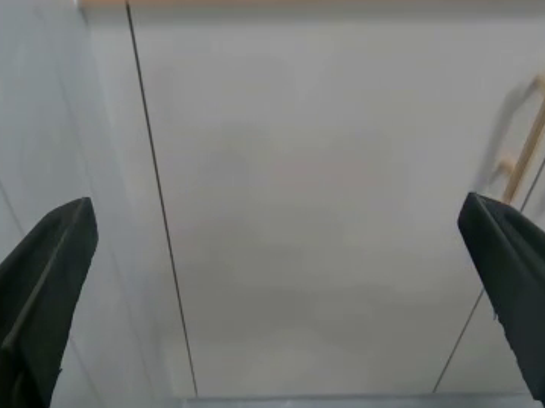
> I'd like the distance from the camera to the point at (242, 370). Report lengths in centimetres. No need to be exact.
Looks like 76 centimetres.
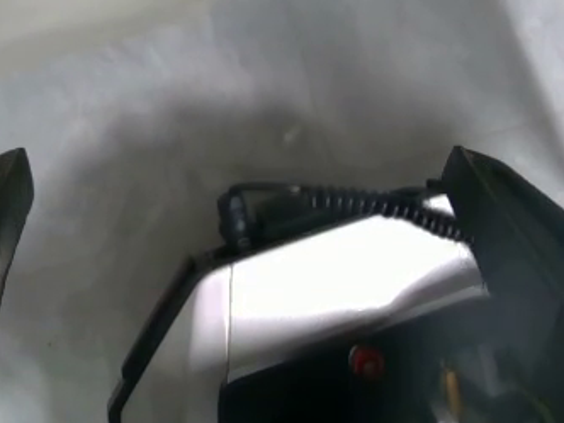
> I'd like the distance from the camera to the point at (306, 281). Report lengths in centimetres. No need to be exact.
Looks like 46 centimetres.
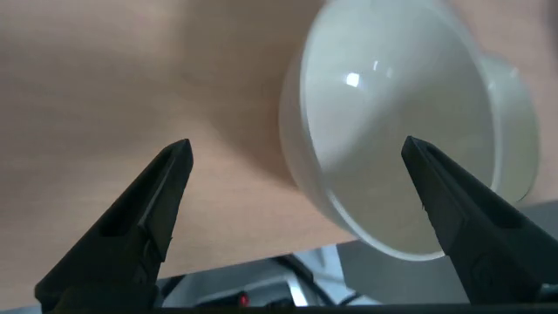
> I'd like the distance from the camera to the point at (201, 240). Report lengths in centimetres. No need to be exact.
Looks like 14 centimetres.
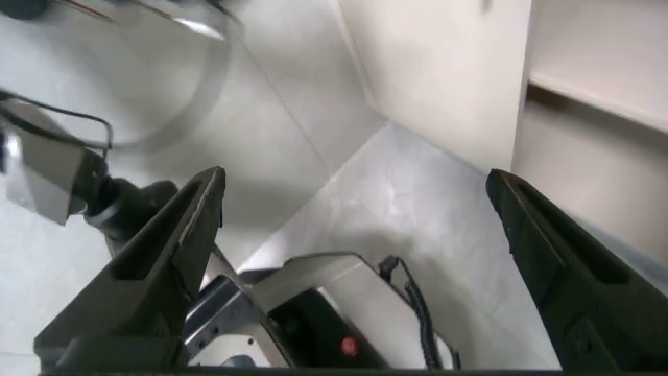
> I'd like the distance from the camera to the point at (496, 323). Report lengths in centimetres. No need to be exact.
Looks like 71 centimetres.
